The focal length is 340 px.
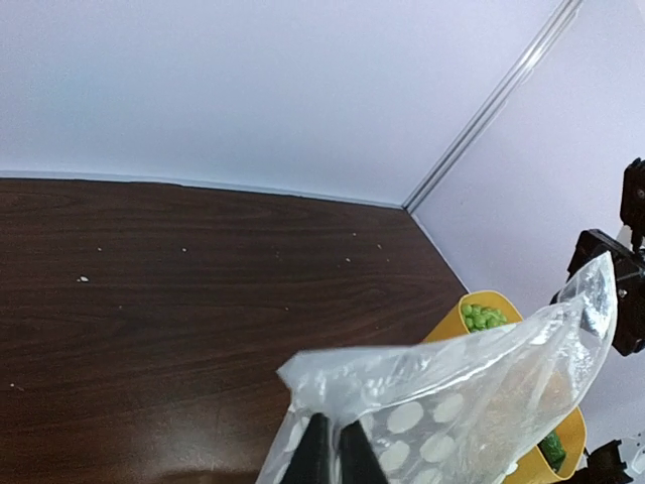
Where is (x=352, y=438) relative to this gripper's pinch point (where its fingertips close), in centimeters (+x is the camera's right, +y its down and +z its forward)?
(0.4, -0.7, -1.8)

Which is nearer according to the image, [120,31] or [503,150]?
[120,31]

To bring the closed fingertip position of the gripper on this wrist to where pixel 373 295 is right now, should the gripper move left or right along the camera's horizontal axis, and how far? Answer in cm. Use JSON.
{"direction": "right", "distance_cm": 6.9}

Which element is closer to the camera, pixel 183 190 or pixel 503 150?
pixel 183 190

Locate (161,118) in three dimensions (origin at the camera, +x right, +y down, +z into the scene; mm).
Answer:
(-241, -191, 418)

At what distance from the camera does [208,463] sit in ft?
0.827

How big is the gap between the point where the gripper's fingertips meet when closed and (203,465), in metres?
0.237

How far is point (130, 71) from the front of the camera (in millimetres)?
341

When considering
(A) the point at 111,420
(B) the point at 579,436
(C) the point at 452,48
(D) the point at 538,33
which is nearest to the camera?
(A) the point at 111,420

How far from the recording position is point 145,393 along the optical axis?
0.266 m

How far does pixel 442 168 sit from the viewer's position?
0.837m

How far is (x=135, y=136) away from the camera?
41.6 centimetres

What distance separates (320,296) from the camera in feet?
1.593

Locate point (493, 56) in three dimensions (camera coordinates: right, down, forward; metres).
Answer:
(0.366, -0.439, 0.617)

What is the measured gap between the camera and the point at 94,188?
387 mm

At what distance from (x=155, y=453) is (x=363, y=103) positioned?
23.76 inches

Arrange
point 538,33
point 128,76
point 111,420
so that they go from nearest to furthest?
point 111,420, point 128,76, point 538,33

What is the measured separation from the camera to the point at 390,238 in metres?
0.721

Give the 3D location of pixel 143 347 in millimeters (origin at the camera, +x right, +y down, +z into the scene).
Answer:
(-187, 95, 295)

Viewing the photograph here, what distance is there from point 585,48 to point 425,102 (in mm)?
447

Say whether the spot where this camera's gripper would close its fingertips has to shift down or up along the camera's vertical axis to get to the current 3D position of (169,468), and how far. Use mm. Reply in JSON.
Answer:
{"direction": "down", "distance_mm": 134}

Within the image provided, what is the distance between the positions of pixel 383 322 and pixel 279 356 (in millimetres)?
199

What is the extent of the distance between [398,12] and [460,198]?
1.648ft

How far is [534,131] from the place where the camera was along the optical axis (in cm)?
66.8

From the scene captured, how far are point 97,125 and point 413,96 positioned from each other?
0.566m

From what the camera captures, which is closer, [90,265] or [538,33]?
[90,265]

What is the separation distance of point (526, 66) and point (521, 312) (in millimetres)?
597
